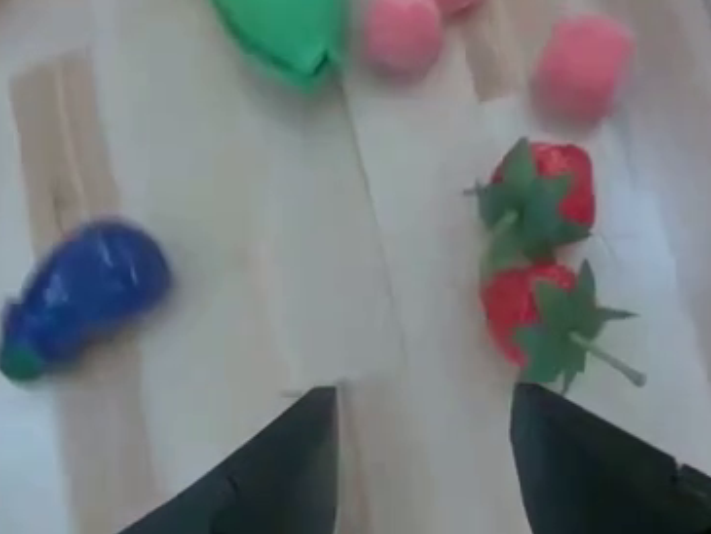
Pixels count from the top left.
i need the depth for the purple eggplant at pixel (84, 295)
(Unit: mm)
210mm
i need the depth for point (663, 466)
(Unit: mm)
72mm
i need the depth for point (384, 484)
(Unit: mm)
203mm
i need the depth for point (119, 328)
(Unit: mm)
233mm
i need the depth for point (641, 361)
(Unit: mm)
191mm
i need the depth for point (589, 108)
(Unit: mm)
193mm
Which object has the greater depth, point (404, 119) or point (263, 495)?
point (404, 119)
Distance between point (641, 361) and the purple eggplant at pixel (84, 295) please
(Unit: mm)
179mm
